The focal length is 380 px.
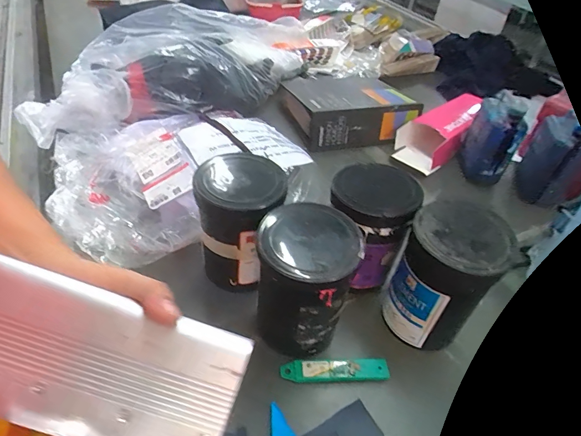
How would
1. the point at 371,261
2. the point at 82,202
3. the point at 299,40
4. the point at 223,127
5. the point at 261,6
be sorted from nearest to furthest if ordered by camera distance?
1. the point at 371,261
2. the point at 82,202
3. the point at 223,127
4. the point at 299,40
5. the point at 261,6

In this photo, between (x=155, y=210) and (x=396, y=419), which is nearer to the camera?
(x=396, y=419)

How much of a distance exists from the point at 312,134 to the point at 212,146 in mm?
263

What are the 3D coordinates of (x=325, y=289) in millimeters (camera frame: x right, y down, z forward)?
(33, 67, 362)

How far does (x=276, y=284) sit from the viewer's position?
374 millimetres

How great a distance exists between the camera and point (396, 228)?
0.441 meters

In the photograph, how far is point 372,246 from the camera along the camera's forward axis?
463 millimetres

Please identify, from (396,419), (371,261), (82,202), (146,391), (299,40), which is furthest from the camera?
(299,40)

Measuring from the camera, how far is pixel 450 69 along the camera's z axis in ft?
3.442

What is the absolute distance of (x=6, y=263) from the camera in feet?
0.860

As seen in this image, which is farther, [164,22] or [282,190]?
[164,22]

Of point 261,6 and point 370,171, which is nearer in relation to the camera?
point 370,171

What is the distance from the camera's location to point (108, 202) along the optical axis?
56.6cm

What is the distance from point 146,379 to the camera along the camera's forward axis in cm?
25.5

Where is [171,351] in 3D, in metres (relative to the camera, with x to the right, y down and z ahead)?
(-0.080, 0.090, 0.259)

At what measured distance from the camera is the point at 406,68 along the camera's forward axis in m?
1.053

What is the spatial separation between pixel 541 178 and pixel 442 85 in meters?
0.520

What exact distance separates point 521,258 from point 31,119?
0.746 meters

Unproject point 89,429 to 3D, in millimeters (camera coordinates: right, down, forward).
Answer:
(-129, 136, 248)

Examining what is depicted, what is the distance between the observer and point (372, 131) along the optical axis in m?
0.787

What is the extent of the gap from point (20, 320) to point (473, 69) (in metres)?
1.117

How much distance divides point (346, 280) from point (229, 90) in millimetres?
516

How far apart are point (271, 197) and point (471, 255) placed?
0.706ft
